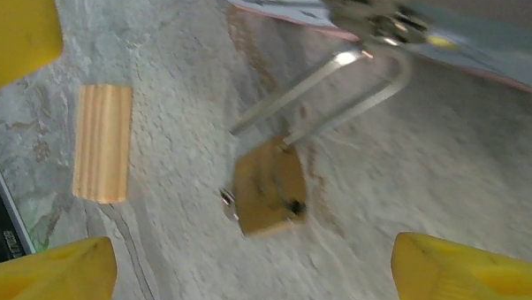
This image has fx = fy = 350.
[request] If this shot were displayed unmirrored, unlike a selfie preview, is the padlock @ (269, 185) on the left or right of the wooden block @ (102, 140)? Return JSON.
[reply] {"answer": "right"}
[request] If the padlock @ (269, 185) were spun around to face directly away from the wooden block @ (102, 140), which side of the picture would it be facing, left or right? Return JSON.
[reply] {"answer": "right"}
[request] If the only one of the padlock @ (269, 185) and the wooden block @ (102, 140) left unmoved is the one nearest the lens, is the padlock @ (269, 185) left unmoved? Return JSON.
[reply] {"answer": "yes"}
